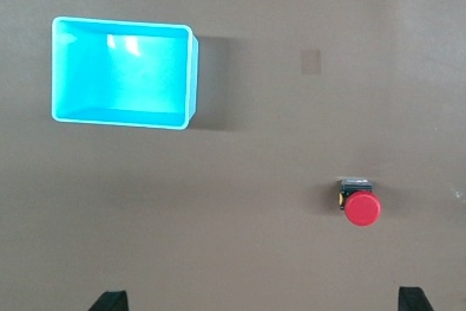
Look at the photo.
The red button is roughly 3.8 cm across.
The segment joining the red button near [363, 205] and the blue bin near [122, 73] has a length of 32.2 cm.
